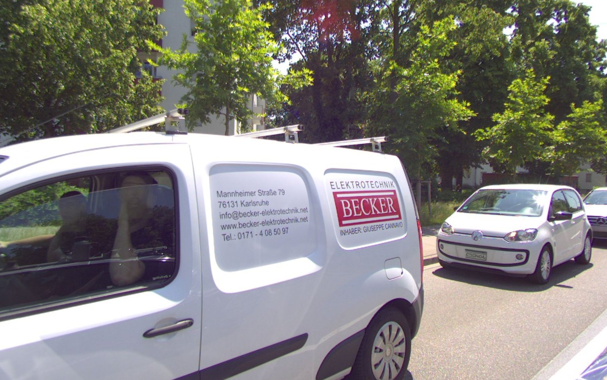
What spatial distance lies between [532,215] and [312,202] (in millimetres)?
5392

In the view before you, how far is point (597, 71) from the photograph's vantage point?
119 feet

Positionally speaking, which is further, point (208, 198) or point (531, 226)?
point (531, 226)

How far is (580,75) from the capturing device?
33250mm

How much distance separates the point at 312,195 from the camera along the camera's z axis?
2.54 meters

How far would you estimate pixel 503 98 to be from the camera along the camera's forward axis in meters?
24.4

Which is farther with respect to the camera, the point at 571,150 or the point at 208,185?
the point at 571,150

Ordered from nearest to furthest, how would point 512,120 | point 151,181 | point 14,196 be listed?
point 14,196, point 151,181, point 512,120

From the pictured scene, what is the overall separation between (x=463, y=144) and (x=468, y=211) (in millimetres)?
19992

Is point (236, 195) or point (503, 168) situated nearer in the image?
point (236, 195)

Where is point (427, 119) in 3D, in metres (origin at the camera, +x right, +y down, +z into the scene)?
(3.83, -2.12, 12.76)

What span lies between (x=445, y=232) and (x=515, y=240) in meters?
1.12

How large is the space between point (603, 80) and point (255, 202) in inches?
1628

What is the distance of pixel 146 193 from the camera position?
1702 millimetres

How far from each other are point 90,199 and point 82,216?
2.97 feet

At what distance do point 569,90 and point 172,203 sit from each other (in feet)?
125

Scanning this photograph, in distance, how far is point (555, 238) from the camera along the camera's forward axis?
6.43m

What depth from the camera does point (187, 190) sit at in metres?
1.86

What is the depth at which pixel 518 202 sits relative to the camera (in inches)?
342

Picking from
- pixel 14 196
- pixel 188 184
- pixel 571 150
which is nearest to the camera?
pixel 14 196

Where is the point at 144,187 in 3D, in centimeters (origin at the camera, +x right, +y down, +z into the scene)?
(-83, -1, 203)

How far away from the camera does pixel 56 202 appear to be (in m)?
1.56

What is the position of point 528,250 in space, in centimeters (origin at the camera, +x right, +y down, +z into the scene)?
(327, 85, 617)
